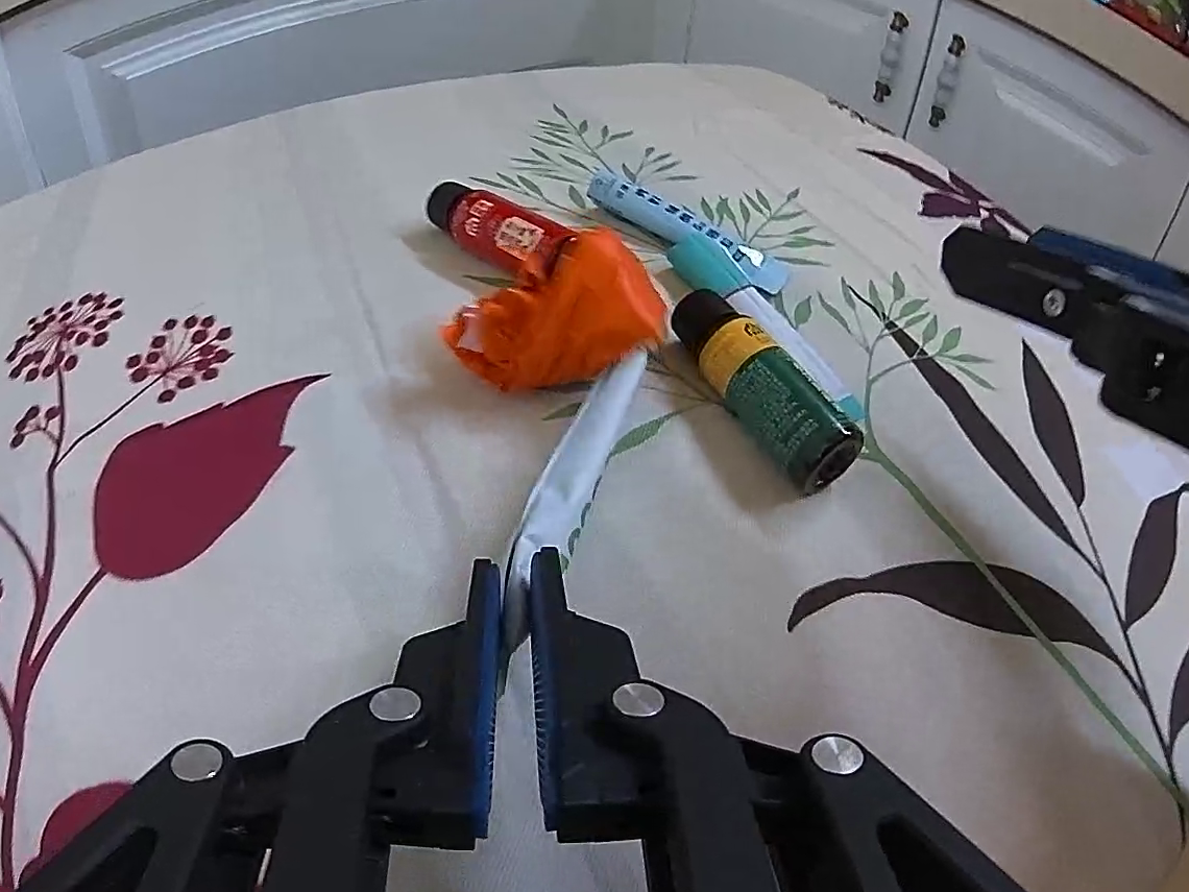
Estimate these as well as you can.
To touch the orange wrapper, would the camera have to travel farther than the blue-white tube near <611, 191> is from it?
No.

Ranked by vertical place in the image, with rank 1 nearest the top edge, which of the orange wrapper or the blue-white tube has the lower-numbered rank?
The blue-white tube.

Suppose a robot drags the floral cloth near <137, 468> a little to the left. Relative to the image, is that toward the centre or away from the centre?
Away from the centre.

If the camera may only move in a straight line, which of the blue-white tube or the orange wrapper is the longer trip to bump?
The blue-white tube.

